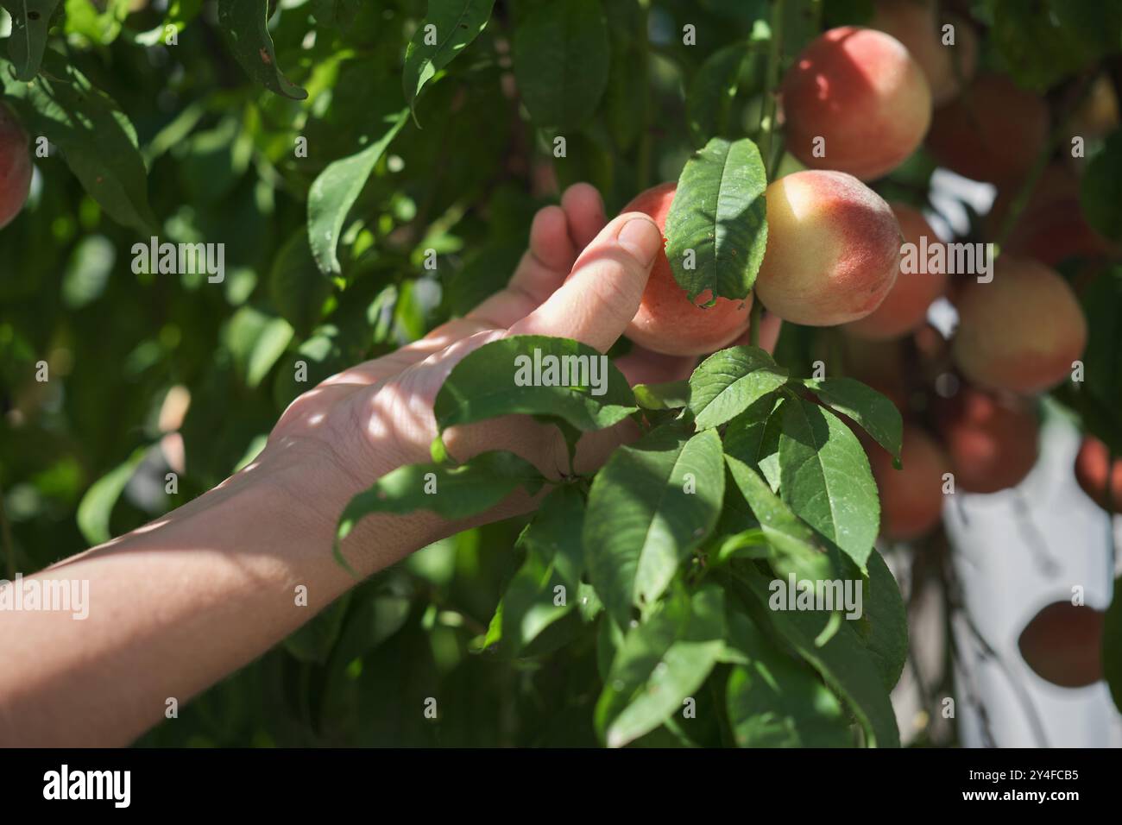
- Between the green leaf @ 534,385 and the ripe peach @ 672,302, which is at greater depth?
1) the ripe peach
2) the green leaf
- 1) the ripe peach
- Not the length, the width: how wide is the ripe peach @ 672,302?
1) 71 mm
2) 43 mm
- 1) 71 mm
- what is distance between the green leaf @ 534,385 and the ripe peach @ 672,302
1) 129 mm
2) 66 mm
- 1) 129 mm
